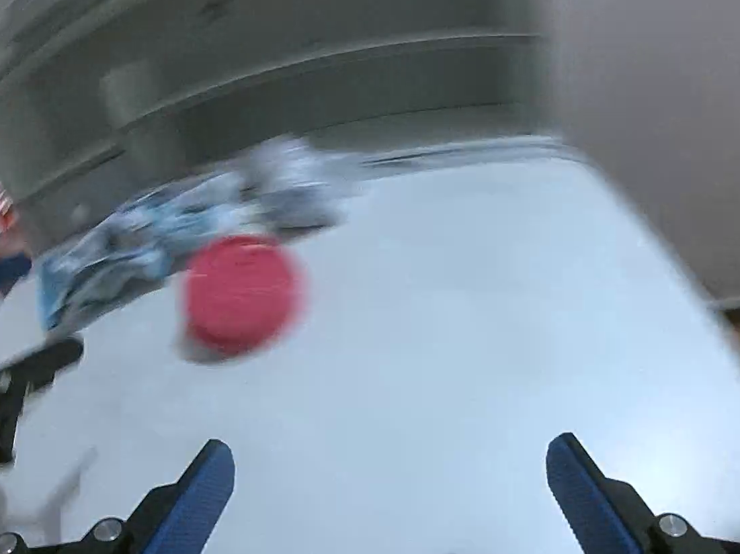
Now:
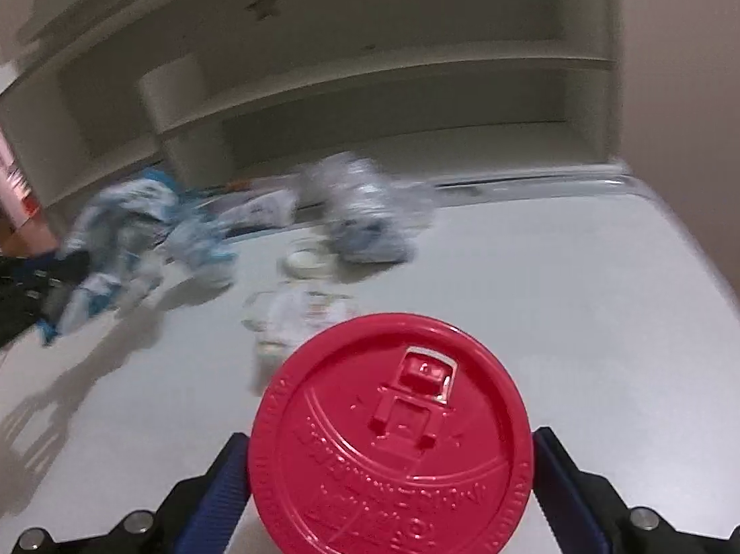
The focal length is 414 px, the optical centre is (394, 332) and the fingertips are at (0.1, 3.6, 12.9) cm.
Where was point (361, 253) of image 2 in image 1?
[287, 218]
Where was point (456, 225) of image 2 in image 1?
[387, 193]
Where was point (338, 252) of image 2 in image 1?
[273, 221]
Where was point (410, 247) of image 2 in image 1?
[339, 212]
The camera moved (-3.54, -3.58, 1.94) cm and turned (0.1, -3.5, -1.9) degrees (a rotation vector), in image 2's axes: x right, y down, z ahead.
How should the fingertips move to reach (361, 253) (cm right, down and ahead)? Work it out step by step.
Match in image 1: (287, 218)
Lens distortion: too large to triangulate
Depth by eye ≈ 30.6 cm
Right of the camera = (x − centre x) × depth ÷ focal length = (361 − 394) × 30.6 ÷ 414 = -2.4 cm
Down from the camera = (y − centre y) × depth ÷ focal length = (253 − 332) × 30.6 ÷ 414 = -5.8 cm
From the fingertips = (right, down, depth) − fingertips = (-2.4, -5.8, 30.6) − (0.1, 3.6, 12.9) = (-2.5, -9.4, 17.7) cm
If I closed now, would that point be between the fingertips? no
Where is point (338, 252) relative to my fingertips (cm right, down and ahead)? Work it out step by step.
Match in image 1: (273, 221)
Lens distortion: too large to triangulate
Depth by eye ≈ 33.5 cm
Right of the camera = (x − centre x) × depth ÷ focal length = (338 − 394) × 33.5 ÷ 414 = -4.5 cm
Down from the camera = (y − centre y) × depth ÷ focal length = (252 − 332) × 33.5 ÷ 414 = -6.5 cm
From the fingertips = (right, down, depth) − fingertips = (-4.5, -6.5, 33.5) − (0.1, 3.6, 12.9) = (-4.6, -10.1, 20.6) cm
If I closed now, would that point be between the fingertips? no
